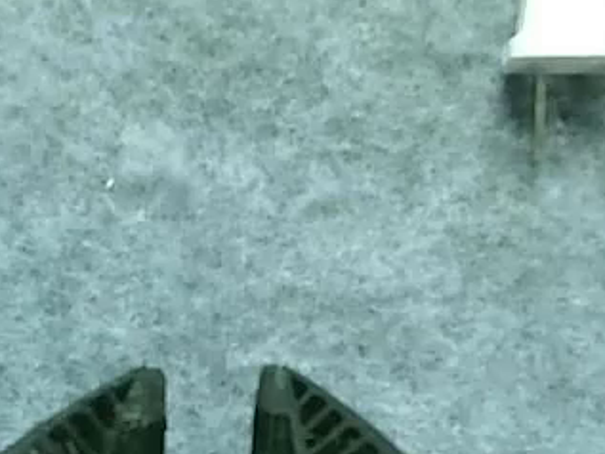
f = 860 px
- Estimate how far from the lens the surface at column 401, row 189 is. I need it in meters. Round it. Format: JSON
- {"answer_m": 0.15}
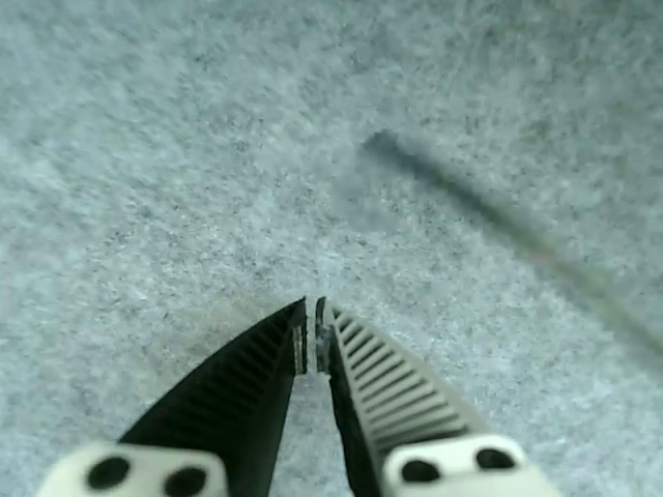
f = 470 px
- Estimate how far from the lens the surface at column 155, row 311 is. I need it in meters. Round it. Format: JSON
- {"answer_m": 0.15}
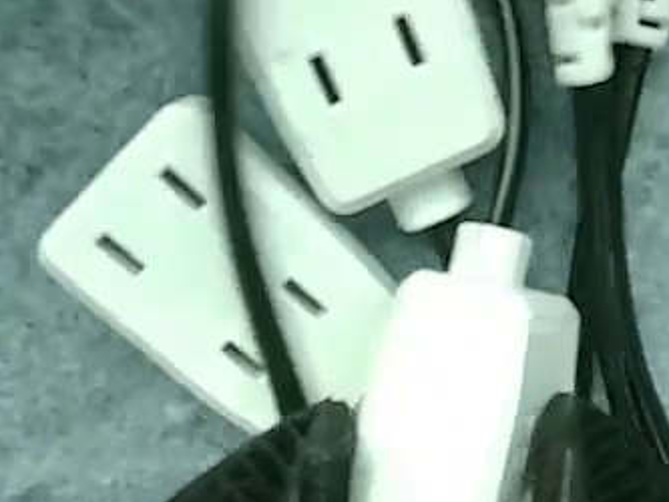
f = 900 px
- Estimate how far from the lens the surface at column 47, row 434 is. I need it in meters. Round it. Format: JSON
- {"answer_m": 0.15}
